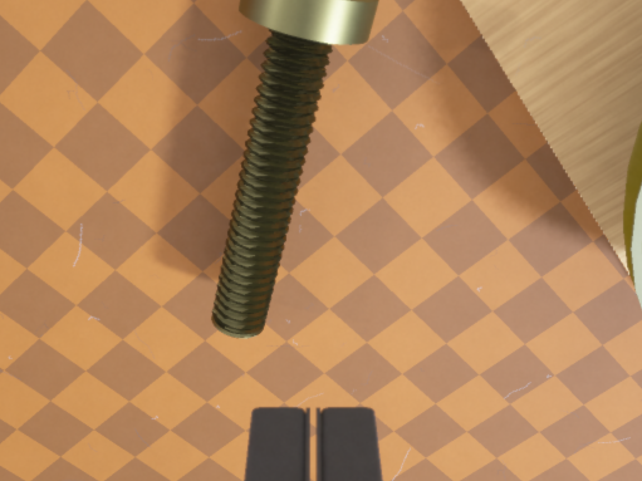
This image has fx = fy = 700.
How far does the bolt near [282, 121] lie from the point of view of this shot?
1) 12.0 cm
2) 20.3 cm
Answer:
2
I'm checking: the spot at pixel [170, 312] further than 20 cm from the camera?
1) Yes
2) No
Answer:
1
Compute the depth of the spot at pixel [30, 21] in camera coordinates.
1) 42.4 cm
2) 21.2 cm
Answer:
2
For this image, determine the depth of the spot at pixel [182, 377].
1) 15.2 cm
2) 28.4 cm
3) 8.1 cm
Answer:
2
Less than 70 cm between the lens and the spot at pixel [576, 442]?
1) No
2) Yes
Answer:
2
